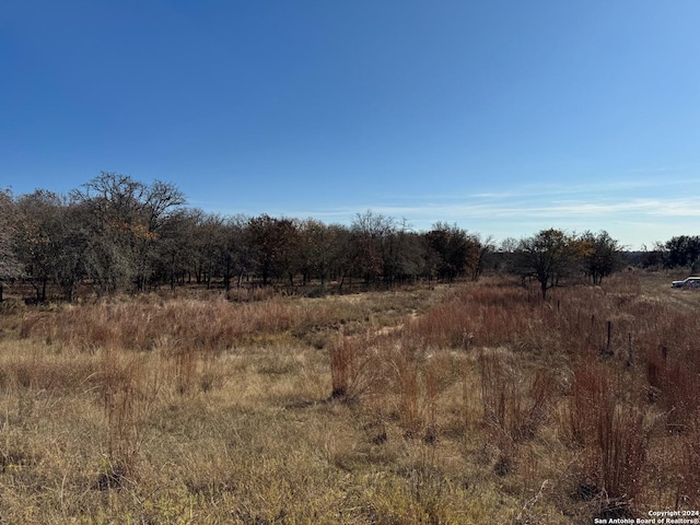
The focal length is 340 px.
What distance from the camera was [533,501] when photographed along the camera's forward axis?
2707mm

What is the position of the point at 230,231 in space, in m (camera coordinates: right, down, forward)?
(-12.78, -3.33, 36.28)

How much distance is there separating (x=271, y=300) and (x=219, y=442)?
1725cm

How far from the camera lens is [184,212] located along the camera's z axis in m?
31.8

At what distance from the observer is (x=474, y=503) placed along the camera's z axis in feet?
9.32

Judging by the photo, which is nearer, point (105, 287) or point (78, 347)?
point (78, 347)

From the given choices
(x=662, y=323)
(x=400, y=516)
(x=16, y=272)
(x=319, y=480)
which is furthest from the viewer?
(x=16, y=272)

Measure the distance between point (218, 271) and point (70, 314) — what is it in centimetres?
2610

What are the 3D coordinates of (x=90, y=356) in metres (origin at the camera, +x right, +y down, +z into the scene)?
(-5.55, 2.00, 7.27)

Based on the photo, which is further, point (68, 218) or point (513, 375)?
point (68, 218)

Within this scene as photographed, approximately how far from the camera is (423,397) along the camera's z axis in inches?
219

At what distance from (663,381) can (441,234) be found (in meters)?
43.1

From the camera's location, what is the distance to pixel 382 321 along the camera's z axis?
17.4 m

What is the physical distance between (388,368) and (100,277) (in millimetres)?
21652

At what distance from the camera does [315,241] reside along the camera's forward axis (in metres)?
37.5

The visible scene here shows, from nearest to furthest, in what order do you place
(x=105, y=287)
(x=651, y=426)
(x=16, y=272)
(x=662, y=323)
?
1. (x=651, y=426)
2. (x=662, y=323)
3. (x=16, y=272)
4. (x=105, y=287)

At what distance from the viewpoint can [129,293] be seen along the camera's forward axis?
23.6 meters

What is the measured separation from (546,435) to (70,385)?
24.1 ft

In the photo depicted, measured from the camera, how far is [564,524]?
9.08 feet

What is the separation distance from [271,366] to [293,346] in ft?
10.4

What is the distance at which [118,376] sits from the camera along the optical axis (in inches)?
221

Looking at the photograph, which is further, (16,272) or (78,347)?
(16,272)

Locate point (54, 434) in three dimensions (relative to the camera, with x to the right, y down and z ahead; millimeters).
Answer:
(-3183, 1853, 3658)
